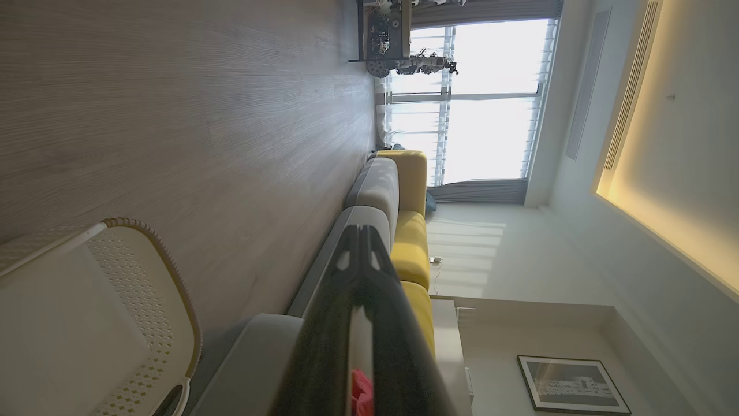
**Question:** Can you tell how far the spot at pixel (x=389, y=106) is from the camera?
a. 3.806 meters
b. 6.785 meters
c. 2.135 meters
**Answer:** a

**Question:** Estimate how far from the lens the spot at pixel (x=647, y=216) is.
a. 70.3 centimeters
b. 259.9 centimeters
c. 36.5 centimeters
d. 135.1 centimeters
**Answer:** b

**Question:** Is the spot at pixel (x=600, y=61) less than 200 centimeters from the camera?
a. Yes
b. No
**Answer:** b

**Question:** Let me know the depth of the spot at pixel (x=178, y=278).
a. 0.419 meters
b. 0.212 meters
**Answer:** a

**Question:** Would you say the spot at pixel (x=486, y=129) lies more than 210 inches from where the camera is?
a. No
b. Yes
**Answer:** a

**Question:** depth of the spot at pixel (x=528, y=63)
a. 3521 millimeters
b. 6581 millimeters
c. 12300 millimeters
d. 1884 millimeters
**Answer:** a

